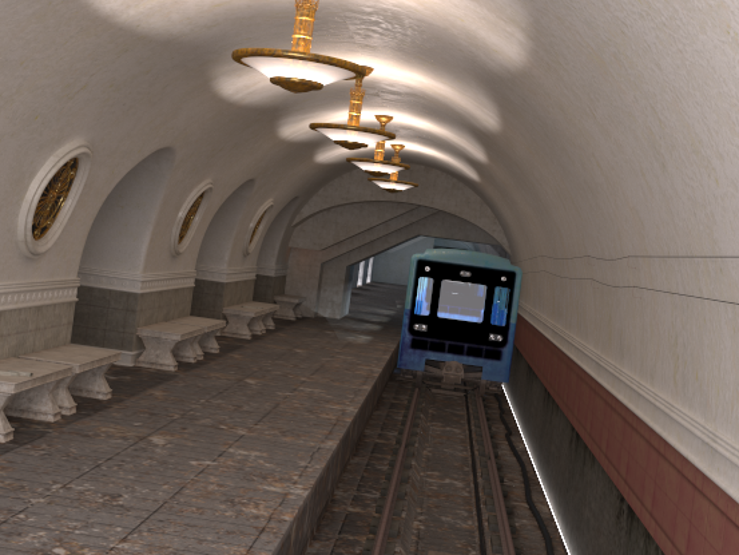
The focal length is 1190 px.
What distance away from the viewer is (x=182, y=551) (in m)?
7.27

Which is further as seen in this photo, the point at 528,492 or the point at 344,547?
the point at 528,492

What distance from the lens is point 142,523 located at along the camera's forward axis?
25.6 feet

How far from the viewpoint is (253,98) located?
1455cm

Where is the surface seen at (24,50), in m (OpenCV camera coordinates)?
(-2.53, -1.67, 8.57)

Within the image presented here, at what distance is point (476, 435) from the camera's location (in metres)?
20.5

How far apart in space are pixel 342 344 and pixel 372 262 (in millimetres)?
39708

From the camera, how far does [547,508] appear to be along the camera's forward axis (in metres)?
15.2

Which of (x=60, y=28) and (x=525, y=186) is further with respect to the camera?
(x=525, y=186)

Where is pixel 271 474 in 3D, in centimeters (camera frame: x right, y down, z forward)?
(-82, 164, 994)

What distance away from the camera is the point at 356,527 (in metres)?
12.8

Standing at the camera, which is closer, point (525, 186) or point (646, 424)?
point (646, 424)

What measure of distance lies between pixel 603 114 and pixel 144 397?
706 cm

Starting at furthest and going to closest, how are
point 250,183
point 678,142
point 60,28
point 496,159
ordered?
point 250,183 > point 496,159 > point 60,28 > point 678,142

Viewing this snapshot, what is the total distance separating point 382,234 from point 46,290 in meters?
18.1

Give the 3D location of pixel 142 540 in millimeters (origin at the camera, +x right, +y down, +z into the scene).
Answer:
(-1412, 1633, 7386)

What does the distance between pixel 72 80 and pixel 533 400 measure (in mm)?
12037

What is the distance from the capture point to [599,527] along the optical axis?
440 inches

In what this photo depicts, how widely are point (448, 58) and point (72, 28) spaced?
12.4 ft

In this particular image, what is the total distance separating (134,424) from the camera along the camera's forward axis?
11.4 metres

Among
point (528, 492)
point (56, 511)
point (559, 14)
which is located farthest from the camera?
point (528, 492)

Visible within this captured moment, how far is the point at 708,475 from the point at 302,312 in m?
23.5

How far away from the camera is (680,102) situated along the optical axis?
5.80 meters
